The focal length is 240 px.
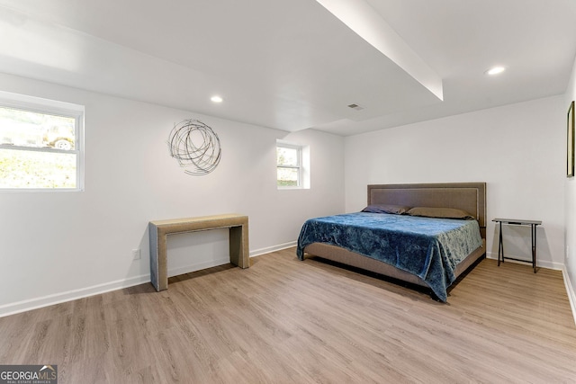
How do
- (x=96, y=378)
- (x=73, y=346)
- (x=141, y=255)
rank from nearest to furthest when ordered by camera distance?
1. (x=96, y=378)
2. (x=73, y=346)
3. (x=141, y=255)

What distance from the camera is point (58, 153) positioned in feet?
8.76

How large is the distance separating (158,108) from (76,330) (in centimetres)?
260

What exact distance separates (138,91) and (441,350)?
381 cm

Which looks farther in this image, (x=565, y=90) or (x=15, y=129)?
(x=565, y=90)

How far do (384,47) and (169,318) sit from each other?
2.97 meters

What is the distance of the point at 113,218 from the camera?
2887 mm

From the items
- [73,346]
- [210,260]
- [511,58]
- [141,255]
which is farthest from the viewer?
[210,260]

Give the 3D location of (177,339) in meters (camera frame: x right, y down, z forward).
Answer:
(-0.89, 1.19, 1.92)

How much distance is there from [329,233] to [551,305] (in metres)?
2.39

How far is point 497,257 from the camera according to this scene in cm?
381

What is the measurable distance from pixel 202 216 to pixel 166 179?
74 cm

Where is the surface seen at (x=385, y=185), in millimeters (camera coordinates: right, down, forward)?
(2105, -136, 5125)

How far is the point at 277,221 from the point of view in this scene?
4.56 m

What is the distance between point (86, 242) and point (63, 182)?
74 cm

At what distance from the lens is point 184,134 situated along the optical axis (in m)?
3.44

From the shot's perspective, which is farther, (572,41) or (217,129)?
(217,129)

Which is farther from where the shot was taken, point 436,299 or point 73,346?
point 436,299

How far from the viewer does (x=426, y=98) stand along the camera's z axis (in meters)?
2.72

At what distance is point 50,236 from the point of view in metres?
2.53

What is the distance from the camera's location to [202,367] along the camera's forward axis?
1.62 m

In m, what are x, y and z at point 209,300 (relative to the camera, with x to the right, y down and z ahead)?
(-0.85, 1.18, 2.58)

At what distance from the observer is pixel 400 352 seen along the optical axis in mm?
1727
